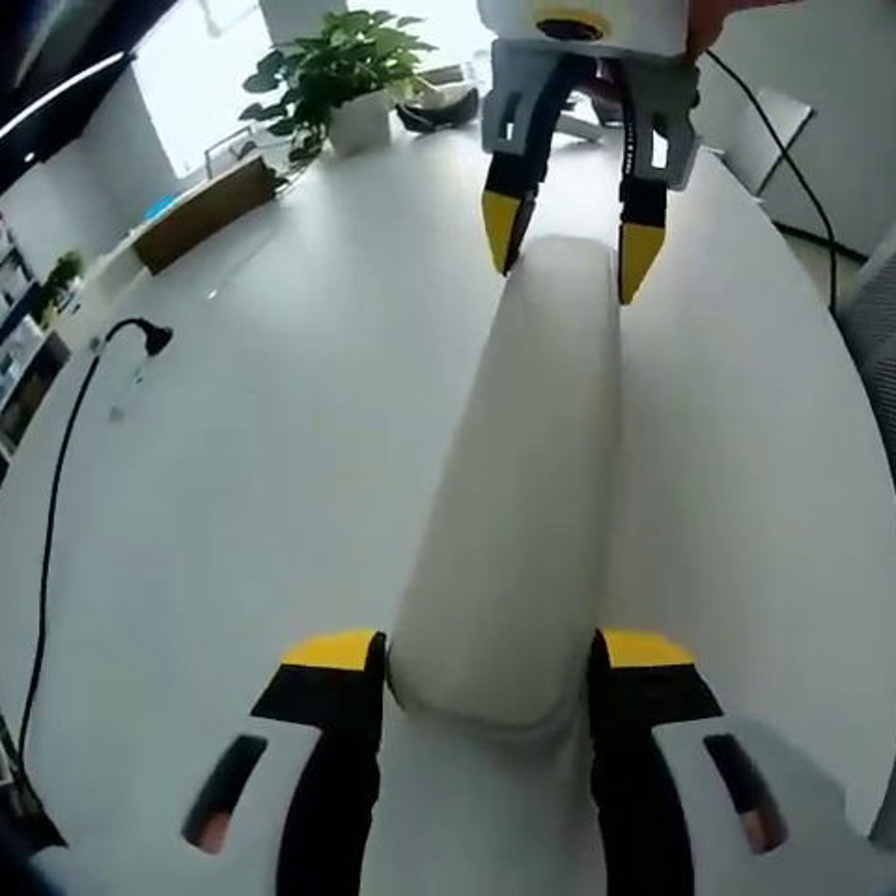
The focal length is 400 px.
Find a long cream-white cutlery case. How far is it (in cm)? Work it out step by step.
Pixel: (525, 467)
Opposite edges: (445, 461), (610, 499)
Size in the image = √((610 − 445)² + (499 − 461)²) = 169 px
Actual size ≈ 5.4 cm
Depth = focal length × actual size ÷ size in the image = 400 × 5.4 ÷ 169 = 12.8 cm
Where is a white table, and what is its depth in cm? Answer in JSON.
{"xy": [236, 467], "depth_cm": 18.5}
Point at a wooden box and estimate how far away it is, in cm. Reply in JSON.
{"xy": [208, 211], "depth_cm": 47.1}
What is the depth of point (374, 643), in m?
0.10
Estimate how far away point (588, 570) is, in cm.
10.7
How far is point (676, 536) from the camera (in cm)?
13.8
